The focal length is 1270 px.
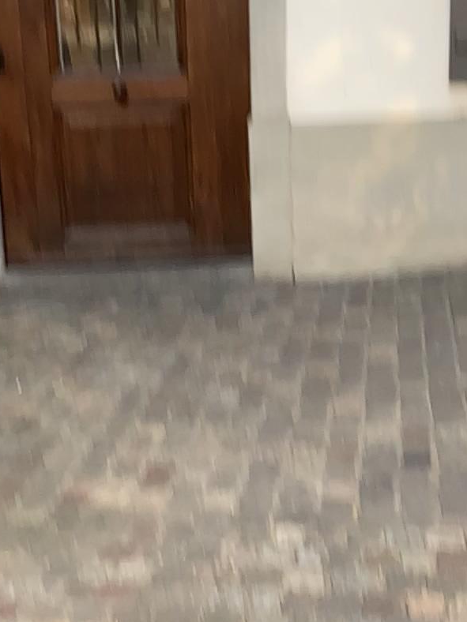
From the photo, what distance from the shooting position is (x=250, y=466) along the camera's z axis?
11.5 feet

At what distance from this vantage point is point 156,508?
3281 millimetres

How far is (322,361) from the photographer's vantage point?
431cm

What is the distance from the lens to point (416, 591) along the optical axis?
2768 mm
